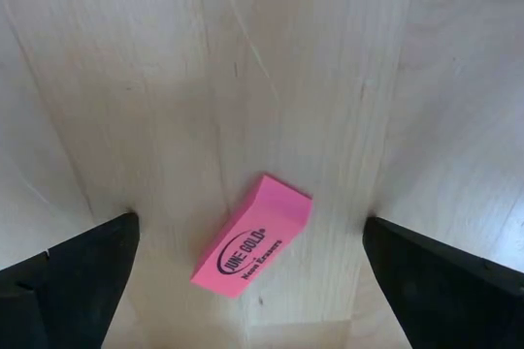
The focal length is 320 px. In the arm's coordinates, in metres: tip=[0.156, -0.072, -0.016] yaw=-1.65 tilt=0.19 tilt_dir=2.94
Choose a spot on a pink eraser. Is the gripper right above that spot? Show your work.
Pink eraser: at (251, 244)
Going straight down, the gripper lands at: (252, 232)
Offset right in the image ≈ -0.001 m
Offset up in the image ≈ 0.000 m
Image right, in the arm's axes = (cos(yaw), sin(yaw)) = (cos(-1.65), sin(-1.65)) = (-0.079, -0.997)
Image up, in the arm's axes = (-sin(yaw), cos(yaw)) = (0.997, -0.079)
Move = offset right × image right + offset up × image up = -0.001 × (-0.079, -0.997) + 0.000 × (0.997, -0.079) = (0.000, 0.001) m
New position = tip + move = (0.156, -0.072) + (0.000, 0.001) = (0.156, -0.071) m
Length of the move = √(0.000² + 0.001²) = 0.001 m
Lined up (within 0.02 m)? 0.001 < 0.02, so yes
